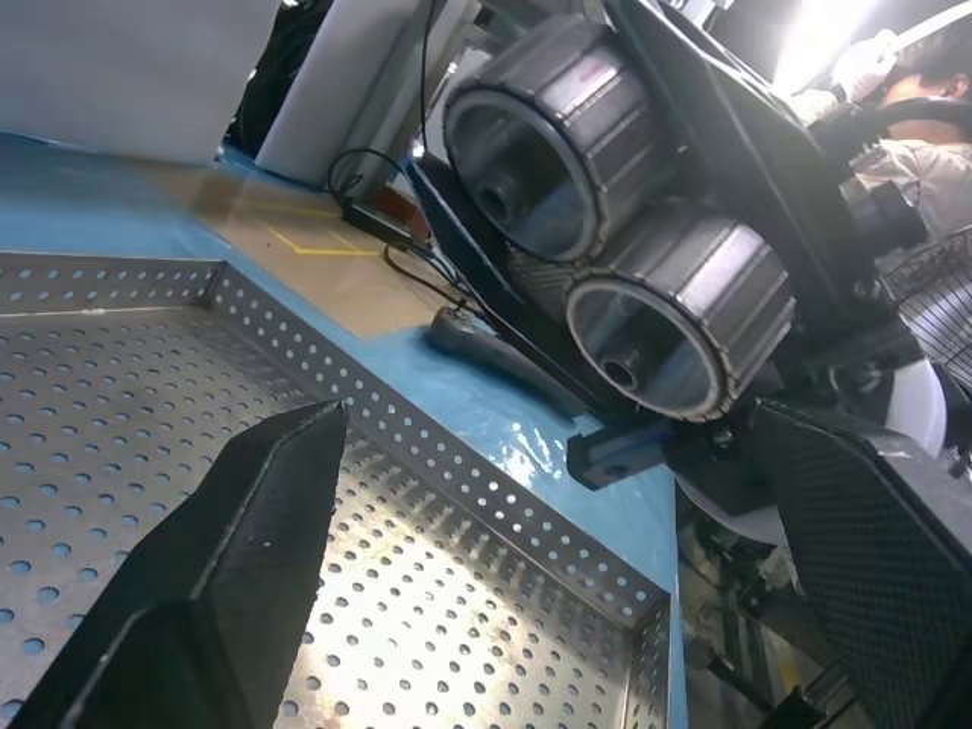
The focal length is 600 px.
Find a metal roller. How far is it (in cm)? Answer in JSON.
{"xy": [684, 307], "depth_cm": 9.0}
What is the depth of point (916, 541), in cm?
6.3
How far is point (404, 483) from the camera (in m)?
0.376
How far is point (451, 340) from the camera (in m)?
0.636
